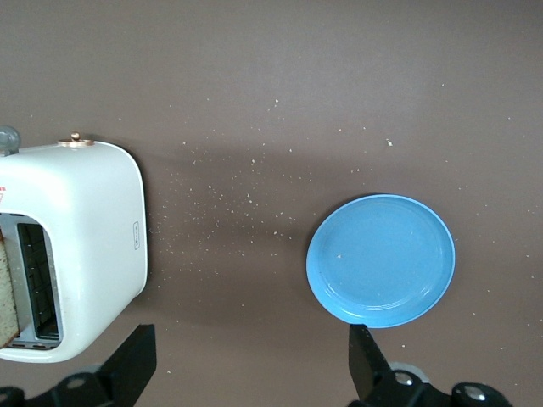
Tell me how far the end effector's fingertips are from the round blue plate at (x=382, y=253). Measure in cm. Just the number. 33.5
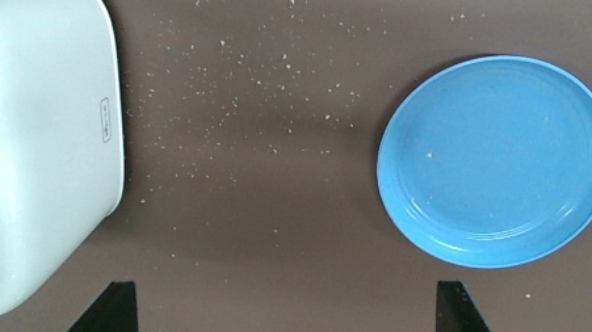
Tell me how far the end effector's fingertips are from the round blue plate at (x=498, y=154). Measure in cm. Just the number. 32.6
